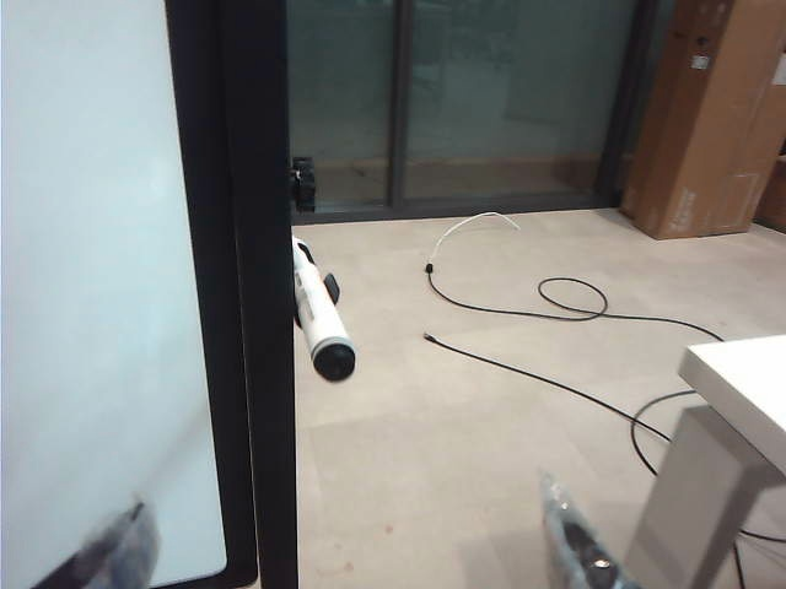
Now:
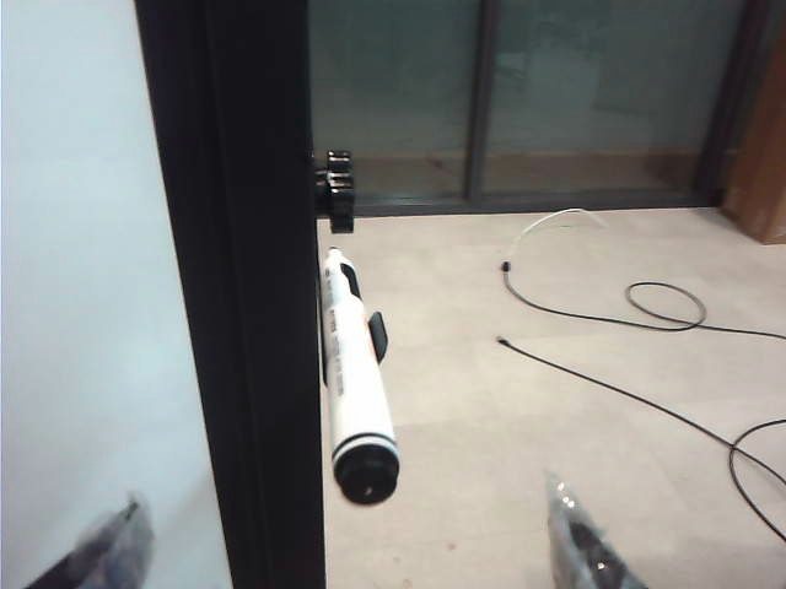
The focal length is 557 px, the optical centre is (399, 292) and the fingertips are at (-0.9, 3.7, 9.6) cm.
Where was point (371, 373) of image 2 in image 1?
[331, 308]
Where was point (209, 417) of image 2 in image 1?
[208, 350]
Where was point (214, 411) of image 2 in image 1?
[213, 344]
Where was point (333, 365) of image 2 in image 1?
[303, 306]
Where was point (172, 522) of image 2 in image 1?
[172, 450]
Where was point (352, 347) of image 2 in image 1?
[315, 293]
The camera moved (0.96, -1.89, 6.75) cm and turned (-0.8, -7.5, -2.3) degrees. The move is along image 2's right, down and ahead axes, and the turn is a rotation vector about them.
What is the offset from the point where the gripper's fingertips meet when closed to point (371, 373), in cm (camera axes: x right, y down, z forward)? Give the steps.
Same point in image 1: (331, 308)
Lens distortion: small
Corrected for the turn = (331, 308) rotated by (0.8, 7.5, 2.3) degrees = (404, 299)
Shift in y = 299 - 373 = -74 px
Pixels from centre = 299 - 292 = 7 px
Depth = (focal length × move down - pixels from centre × move ahead) / shift = (557 × (-1.89) - 7 × 6.75) / (-74) = (-1052.73 - 47.25) / (-74) = -1099.98 / (-74) = 14.9 cm
Right of the camera = (x - centre x) × depth / focal length = (371 - 399) × 14.9 / 557 = -0.7 cm
Down from the camera = (y - centre y) × depth / focal length = (373 - 292) × 14.9 / 557 = 2.2 cm
From the fingertips = (right, down, depth) - fingertips = (-0.7, 2.2, 14.9) - (-0.9, 3.7, 9.6) = (0.2, -1.5, 5.3) cm
If I closed now, would that point be between the fingertips? no
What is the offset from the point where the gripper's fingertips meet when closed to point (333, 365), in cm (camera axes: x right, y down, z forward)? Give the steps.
Same point in image 1: (303, 306)
Lens distortion: small
Corrected for the turn = (303, 306) rotated by (0.8, 7.5, 2.3) degrees = (377, 296)
Shift in y = 296 - 365 = -69 px
Pixels from centre = 296 - 292 = 4 px
Depth = (focal length × move down - pixels from centre × move ahead) / shift = (557 × (-1.89) - 4 × 6.75) / (-69) = (-1052.73 - 27) / (-69) = -1079.73 / (-69) = 15.6 cm
Right of the camera = (x - centre x) × depth / focal length = (333 - 399) × 15.6 / 557 = -1.8 cm
Down from the camera = (y - centre y) × depth / focal length = (365 - 292) × 15.6 / 557 = 2.0 cm
From the fingertips = (right, down, depth) - fingertips = (-1.8, 2.0, 15.6) - (-0.9, 3.7, 9.6) = (-0.9, -1.7, 6.0) cm
If I closed now, would that point be between the fingertips? no
